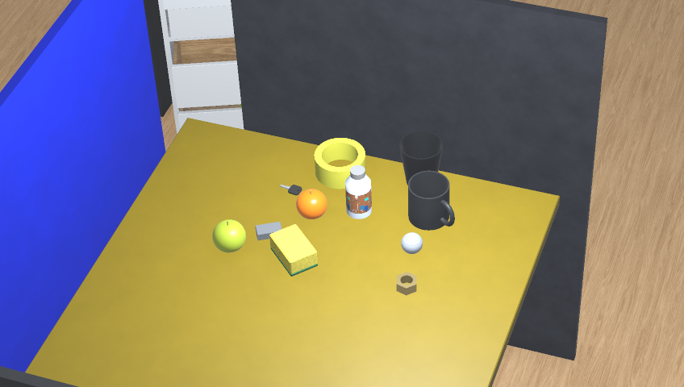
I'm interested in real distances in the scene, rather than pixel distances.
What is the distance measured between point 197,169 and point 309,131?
514 millimetres

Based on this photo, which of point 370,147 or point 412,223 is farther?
point 370,147

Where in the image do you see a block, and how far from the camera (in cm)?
(267,230), 327.2 cm

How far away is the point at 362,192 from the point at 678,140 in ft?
5.633

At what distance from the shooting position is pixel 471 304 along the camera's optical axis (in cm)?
313.0

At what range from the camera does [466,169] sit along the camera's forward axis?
3795 mm

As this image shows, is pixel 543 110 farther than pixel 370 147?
No

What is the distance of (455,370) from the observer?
3011mm

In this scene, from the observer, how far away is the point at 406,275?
3.164 m

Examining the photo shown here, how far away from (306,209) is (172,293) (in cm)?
32.3

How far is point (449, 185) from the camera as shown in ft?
10.658

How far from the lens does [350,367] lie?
119.12 inches

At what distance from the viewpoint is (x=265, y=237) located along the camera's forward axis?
10.739 ft

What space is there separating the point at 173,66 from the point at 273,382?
1.471 metres

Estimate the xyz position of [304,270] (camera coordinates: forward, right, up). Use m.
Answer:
(3.207, -0.074, -0.151)

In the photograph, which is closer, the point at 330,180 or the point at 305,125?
the point at 330,180

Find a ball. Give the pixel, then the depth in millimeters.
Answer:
(411, 243), 3204 millimeters

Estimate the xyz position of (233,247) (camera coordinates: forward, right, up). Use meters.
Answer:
(3.223, -0.214, -0.108)

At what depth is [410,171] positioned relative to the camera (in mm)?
3325
